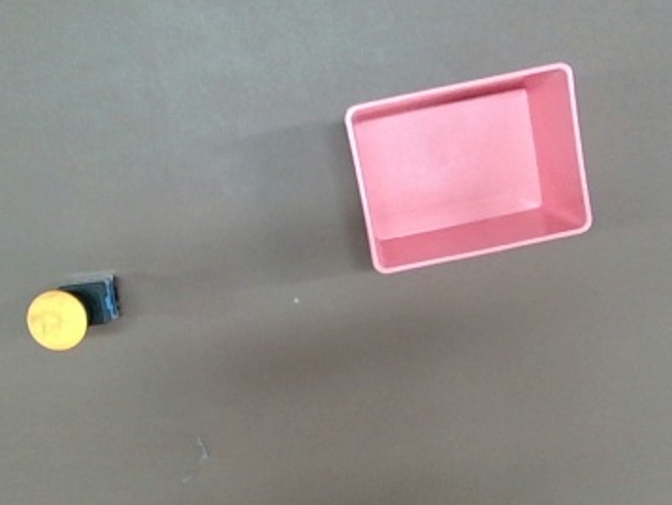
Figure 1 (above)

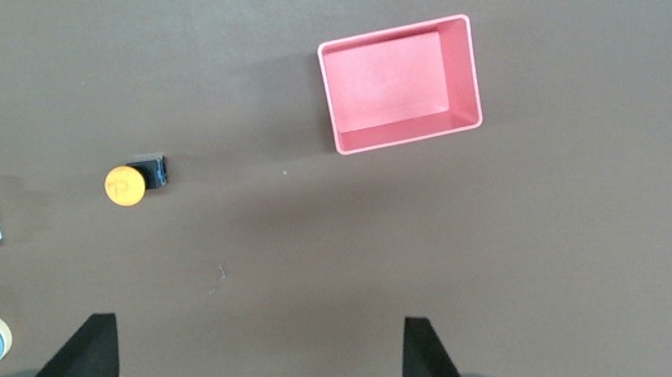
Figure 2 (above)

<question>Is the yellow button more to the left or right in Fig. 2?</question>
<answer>left</answer>
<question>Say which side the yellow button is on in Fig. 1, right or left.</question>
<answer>left</answer>
